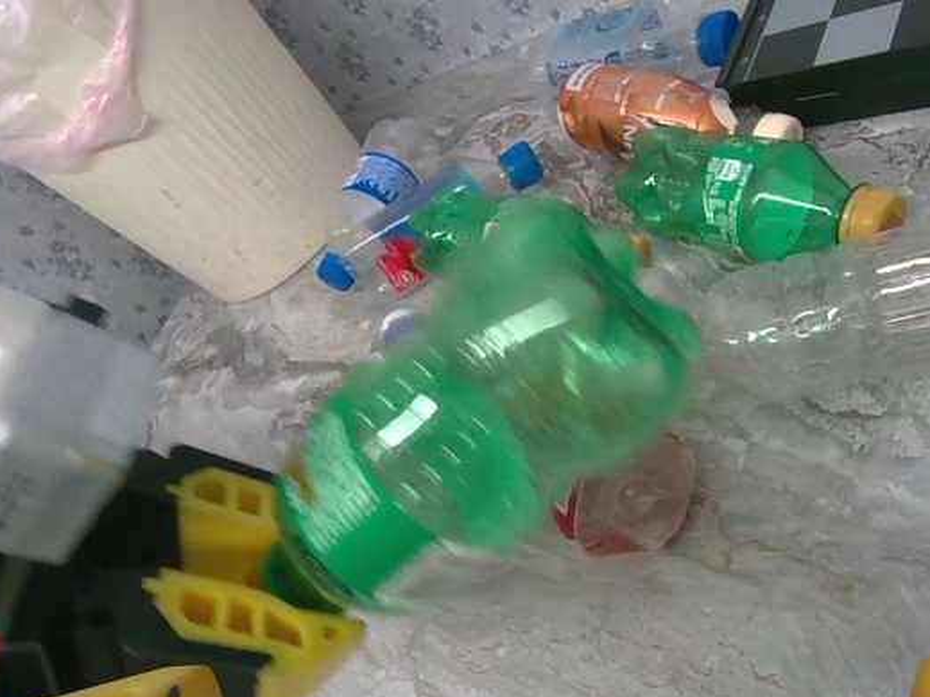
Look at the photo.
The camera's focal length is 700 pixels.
1. Would the green bottle at pixel 762,197 survive a crop that discards the left half of the image?
yes
2. Mirror this picture across its vertical midline: is the checkerboard at pixel 791,36 now left or right of centre?
left
3. Which side of the gripper, from the camera's view, would a correct description put the green bottle at pixel 762,197 on, right or left?
right
